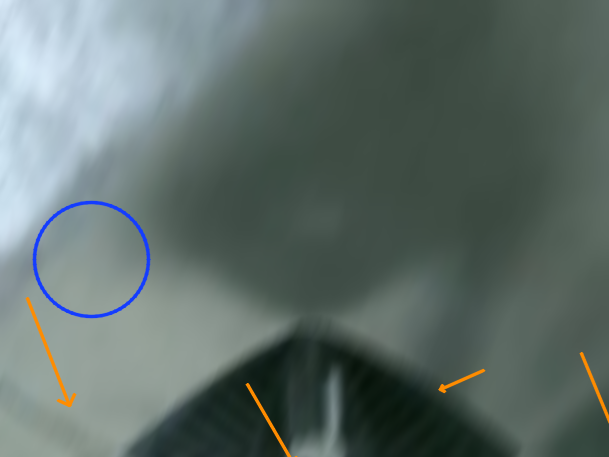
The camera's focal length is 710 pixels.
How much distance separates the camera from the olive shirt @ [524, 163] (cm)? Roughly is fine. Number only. 12
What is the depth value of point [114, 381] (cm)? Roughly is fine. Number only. 14
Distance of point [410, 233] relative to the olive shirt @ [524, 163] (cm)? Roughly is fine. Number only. 2
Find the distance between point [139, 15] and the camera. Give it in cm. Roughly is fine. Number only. 12
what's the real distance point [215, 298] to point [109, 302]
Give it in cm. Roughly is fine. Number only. 2
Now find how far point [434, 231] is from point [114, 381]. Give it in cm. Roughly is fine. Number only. 7
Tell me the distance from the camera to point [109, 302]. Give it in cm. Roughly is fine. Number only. 14
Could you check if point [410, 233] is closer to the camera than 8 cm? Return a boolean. False
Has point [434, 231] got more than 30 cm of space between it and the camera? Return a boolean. False
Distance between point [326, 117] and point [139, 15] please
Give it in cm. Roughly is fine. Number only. 4
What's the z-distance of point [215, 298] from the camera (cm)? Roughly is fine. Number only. 13
